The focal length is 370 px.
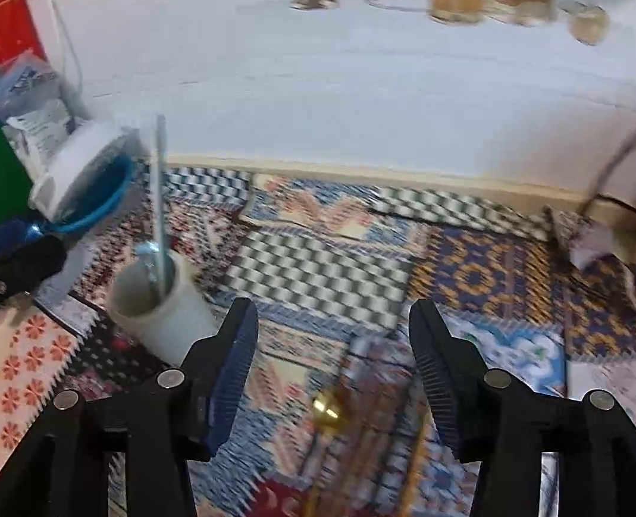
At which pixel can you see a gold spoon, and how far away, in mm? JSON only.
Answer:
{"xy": [328, 410], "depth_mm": 308}

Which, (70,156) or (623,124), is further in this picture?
(70,156)

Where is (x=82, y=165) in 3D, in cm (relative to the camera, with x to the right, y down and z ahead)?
(-31.7, -11.5, 40.8)

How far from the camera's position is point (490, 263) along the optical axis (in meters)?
0.386

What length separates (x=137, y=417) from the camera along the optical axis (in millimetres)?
69

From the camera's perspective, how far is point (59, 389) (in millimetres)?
348

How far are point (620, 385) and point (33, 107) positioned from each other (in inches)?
31.80

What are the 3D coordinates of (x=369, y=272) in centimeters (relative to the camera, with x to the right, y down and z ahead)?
(5.6, 1.6, 39.9)

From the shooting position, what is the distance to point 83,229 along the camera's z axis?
18.86 inches

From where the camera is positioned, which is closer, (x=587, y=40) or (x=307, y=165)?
(x=587, y=40)

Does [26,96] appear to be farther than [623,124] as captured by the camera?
Yes

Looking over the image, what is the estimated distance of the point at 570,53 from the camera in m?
0.257

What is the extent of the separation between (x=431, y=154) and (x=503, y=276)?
16.8 cm

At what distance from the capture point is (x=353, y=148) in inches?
17.47

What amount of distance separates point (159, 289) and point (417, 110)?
0.335m

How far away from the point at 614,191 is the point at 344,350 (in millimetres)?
387

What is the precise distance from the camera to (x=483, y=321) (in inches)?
13.56

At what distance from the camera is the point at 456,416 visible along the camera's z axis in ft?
0.241
